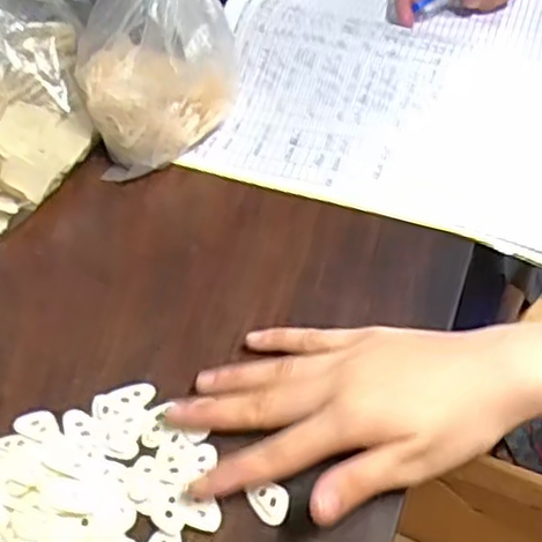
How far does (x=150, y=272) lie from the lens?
473mm

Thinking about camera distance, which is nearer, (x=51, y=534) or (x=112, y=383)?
(x=51, y=534)

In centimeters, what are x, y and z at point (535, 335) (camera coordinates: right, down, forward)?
(12.8, 3.2, 37.0)

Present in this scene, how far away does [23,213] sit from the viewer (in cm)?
50.3

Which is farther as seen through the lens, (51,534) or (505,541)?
(505,541)

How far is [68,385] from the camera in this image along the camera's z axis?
41.9 centimetres

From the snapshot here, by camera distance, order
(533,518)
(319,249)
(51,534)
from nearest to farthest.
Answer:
1. (51,534)
2. (533,518)
3. (319,249)

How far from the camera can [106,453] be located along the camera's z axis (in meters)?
0.388

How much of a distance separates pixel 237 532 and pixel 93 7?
356mm

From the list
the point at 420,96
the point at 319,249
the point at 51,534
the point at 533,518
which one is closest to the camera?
the point at 51,534

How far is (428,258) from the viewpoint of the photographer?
0.471 metres

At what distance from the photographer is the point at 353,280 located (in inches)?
18.27

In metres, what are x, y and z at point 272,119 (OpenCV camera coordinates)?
(0.001, -0.107, 0.551)

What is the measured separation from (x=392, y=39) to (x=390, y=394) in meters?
0.300

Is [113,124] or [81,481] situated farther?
[113,124]

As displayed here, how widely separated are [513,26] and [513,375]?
0.362 metres

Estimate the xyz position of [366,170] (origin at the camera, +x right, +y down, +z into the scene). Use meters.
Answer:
(0.062, -0.065, 0.501)

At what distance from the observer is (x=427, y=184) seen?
0.493 m

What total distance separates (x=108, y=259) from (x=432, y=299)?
0.199m

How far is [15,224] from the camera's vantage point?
502 mm

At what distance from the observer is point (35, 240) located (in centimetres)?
49.6

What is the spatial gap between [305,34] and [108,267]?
0.756 ft

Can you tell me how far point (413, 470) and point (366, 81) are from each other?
296 mm
